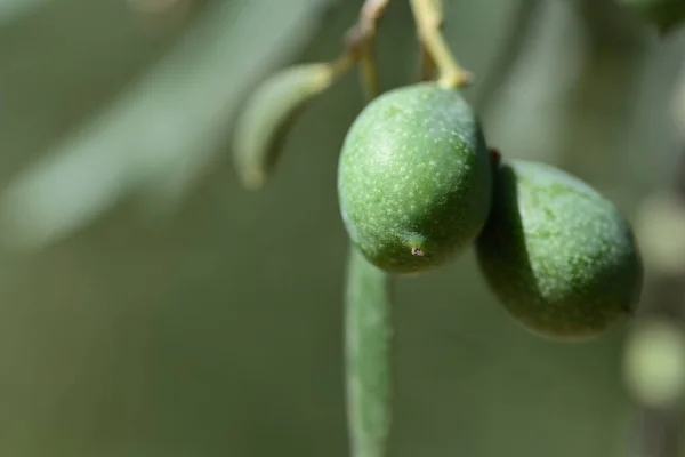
**So how far away from us is the surface at (365, 157) in this picture (inches)? A rough figure will do.**
5 inches.

**Please tell me the depth of the green unripe fruit at pixel (413, 179) as seen from the camera. (in inches) A rough figure will do.**
5 inches.

**depth of the surface at (389, 261)
(in inches) A rough figure will do.**
5 inches.

**For this image, determine the depth of the surface at (508, 210). (in inches) A rough figure will do.**
5 inches.

**For this image, determine the depth of the surface at (386, 242). (in inches) A rough figure will do.**
5 inches.

